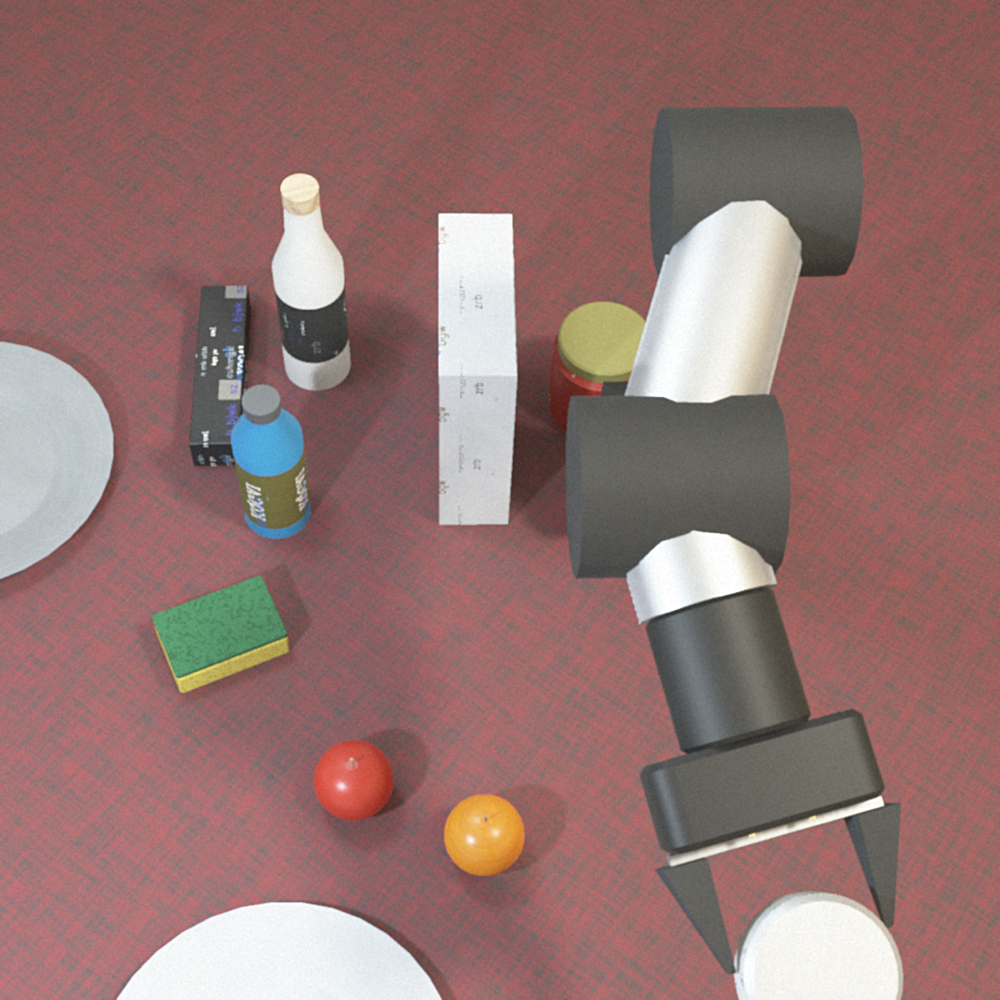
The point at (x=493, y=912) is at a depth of 124 centimeters.
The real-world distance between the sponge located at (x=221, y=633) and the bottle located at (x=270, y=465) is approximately 14 centimeters.
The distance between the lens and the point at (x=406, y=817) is 128 centimeters.
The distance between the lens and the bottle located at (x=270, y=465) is 133 centimeters.
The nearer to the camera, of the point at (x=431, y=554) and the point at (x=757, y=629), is the point at (x=757, y=629).
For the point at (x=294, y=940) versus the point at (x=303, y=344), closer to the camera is the point at (x=294, y=940).
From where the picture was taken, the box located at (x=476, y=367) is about 126 centimeters away.
